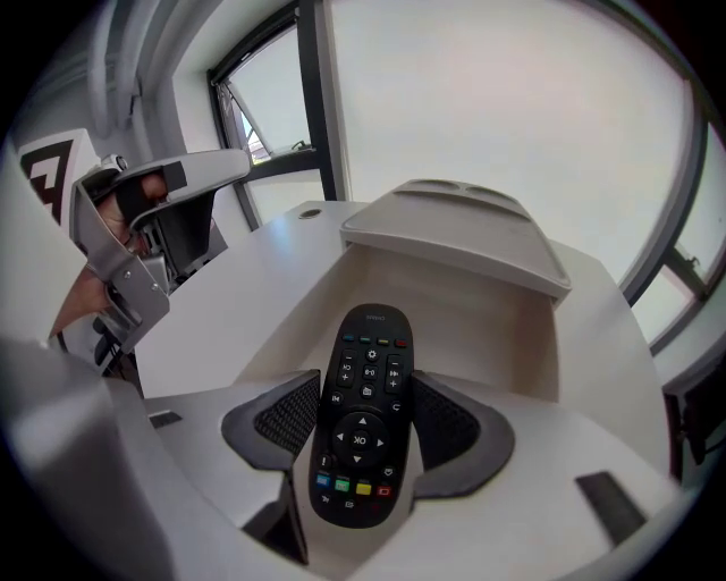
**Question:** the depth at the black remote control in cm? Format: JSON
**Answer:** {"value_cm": 8.4}

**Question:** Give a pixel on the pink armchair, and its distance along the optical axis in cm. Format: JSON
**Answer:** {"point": null, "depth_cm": null}

